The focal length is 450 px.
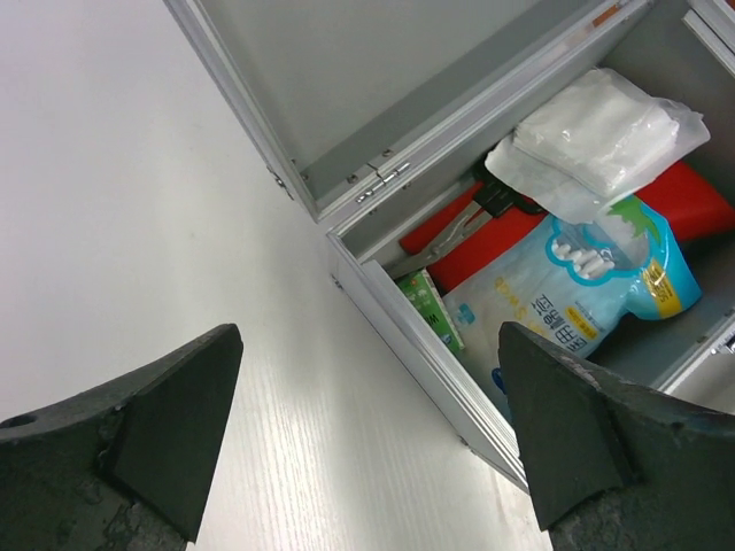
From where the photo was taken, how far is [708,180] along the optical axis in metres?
0.294

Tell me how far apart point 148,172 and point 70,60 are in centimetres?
10.7

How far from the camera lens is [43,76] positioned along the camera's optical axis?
325mm

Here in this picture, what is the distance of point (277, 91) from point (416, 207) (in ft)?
0.441

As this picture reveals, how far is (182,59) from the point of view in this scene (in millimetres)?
335

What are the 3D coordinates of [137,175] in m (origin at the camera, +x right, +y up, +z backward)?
(-0.170, 0.071, -0.318)

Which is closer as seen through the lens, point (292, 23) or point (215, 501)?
point (292, 23)

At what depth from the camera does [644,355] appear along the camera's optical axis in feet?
0.798

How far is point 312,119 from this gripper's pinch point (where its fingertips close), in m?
0.116

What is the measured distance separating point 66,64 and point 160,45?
2.72 inches

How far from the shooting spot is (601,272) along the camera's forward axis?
25.7 centimetres

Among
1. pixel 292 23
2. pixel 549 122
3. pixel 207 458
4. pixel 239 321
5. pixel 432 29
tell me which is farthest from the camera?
pixel 239 321

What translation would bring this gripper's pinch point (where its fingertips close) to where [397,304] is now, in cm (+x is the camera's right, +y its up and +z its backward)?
(1.3, 0.5, -6.1)

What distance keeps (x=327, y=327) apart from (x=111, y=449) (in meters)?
0.236

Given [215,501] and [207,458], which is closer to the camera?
[207,458]

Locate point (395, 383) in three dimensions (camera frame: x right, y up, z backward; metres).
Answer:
(0.015, -0.075, -0.308)

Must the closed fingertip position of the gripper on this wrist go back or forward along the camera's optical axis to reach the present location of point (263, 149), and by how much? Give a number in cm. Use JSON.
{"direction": "forward", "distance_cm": 4.4}

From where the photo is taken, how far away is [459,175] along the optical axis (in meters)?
0.315

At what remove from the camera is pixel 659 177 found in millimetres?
286

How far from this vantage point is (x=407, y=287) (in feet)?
0.967

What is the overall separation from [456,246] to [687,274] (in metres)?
0.134

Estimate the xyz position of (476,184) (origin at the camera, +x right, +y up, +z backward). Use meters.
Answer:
(0.072, 0.064, -0.319)

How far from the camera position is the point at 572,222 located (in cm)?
26.5

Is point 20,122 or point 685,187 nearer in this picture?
point 685,187

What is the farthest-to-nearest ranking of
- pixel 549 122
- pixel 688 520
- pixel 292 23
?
pixel 549 122
pixel 292 23
pixel 688 520

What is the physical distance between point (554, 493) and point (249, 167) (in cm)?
28.9

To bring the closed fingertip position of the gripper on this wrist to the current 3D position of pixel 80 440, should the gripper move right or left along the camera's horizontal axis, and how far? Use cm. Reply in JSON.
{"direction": "left", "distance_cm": 4.2}
